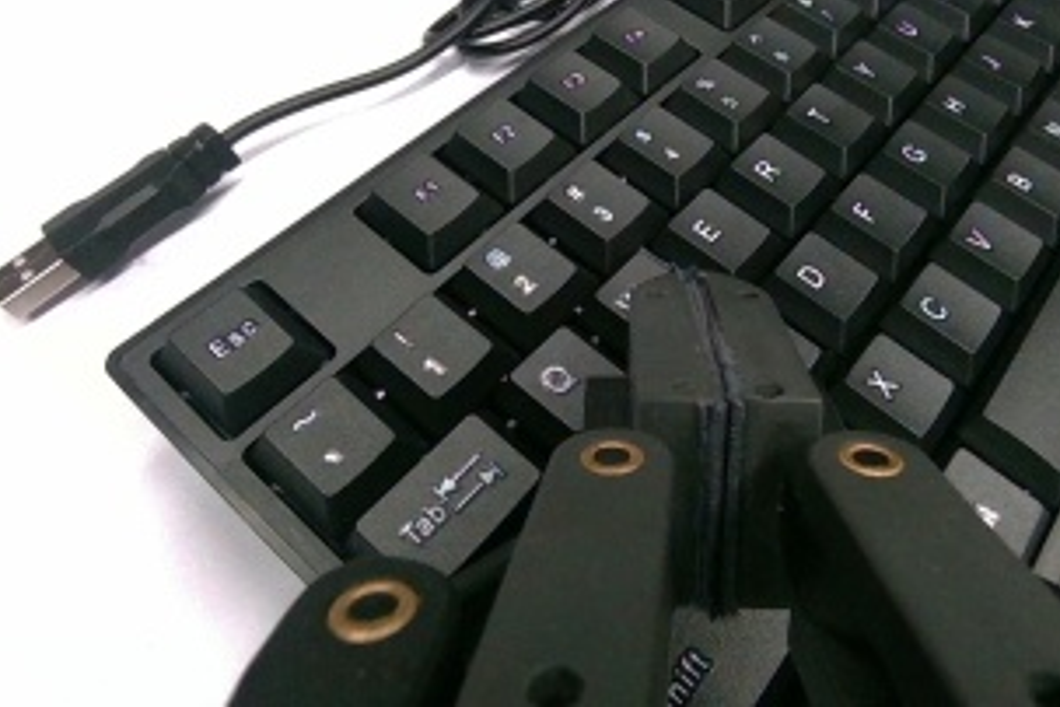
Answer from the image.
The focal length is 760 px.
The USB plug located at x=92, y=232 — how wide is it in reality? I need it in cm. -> approx. 1.1 cm
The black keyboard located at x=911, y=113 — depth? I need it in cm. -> approx. 16.0 cm
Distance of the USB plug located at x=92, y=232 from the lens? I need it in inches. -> approx. 5.2 in
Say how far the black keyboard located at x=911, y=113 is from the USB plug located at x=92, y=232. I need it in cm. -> approx. 15.9 cm
